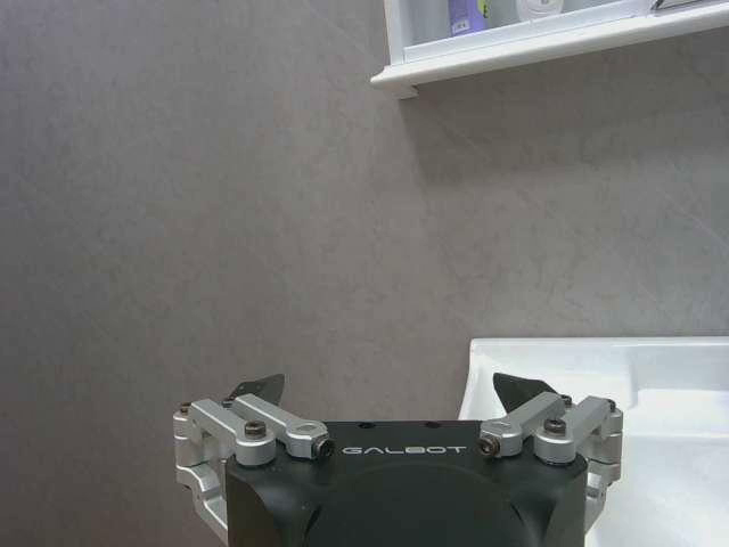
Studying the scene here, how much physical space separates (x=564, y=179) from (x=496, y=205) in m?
0.094

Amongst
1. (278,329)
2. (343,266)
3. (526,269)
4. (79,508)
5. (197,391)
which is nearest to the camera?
(526,269)

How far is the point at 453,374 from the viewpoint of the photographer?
28.30 inches

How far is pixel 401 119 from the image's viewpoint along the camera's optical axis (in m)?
0.640

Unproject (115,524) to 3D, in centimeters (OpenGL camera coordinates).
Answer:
(-62.3, -60.9, -109.7)

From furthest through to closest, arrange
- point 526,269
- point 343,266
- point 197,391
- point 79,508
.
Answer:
point 79,508 > point 197,391 > point 343,266 > point 526,269

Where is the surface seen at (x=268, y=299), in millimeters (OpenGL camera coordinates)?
(-174, -35, -791)

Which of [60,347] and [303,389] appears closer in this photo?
[303,389]

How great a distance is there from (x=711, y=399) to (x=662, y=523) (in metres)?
0.175

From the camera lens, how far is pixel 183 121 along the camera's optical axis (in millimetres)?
752

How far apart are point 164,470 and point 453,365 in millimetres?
714

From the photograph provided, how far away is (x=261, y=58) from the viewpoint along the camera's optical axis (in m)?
0.683

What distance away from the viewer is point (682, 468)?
509 mm

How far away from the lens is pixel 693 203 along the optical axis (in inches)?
21.98

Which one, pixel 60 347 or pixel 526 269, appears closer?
pixel 526 269

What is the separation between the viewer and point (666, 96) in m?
0.538

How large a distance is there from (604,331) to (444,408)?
27.3cm

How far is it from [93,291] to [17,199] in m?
0.246

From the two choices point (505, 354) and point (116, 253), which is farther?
point (116, 253)

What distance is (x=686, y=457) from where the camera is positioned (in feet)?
1.675

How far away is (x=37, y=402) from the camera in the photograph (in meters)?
1.067

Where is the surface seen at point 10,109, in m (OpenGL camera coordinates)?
(-0.690, 0.329, -0.858)

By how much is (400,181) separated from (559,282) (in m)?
0.271
